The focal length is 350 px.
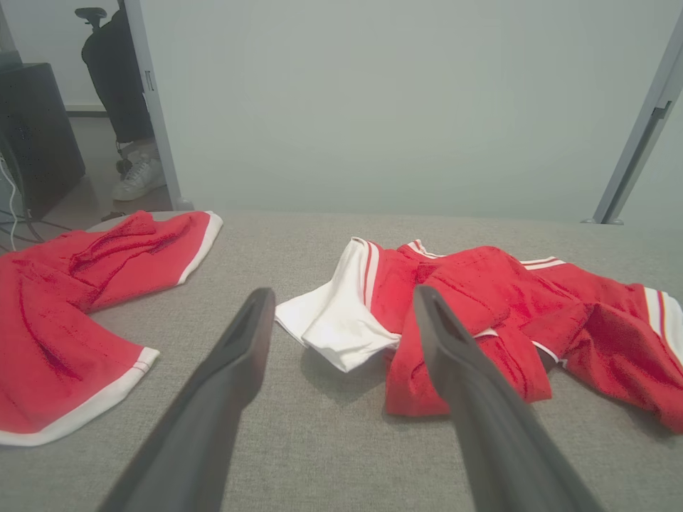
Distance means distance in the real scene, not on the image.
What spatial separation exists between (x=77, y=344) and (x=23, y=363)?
0.032m

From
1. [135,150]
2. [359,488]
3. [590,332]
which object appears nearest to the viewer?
[359,488]

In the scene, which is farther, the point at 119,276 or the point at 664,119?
the point at 664,119

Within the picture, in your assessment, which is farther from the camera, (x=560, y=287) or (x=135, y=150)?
(x=135, y=150)

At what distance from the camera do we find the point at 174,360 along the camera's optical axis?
25.6 cm

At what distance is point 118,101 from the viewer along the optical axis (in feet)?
4.620

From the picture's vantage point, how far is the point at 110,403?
0.222 m

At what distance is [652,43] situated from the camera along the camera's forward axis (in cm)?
61.6

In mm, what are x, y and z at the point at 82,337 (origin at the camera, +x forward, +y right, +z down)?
(251, -187, 59)

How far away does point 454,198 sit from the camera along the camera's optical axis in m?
0.796

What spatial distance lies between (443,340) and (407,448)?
0.525 feet

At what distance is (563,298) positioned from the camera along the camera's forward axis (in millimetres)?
293

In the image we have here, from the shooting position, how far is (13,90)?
3.720 feet

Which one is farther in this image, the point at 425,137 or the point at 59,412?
the point at 425,137

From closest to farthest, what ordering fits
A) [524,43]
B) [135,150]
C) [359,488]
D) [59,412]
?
1. [359,488]
2. [59,412]
3. [524,43]
4. [135,150]

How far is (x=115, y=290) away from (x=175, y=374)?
0.116 metres

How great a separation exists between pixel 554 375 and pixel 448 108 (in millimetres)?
589

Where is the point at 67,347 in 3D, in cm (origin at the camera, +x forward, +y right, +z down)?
(23.9, -18.9, 6.3)

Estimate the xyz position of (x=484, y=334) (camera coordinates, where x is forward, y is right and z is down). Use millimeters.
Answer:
(220, 92, 51)

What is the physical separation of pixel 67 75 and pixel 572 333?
2.974 m

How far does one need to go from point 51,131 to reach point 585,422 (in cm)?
181.0

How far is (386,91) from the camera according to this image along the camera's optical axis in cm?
68.4

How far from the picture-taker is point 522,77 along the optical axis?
0.659 m
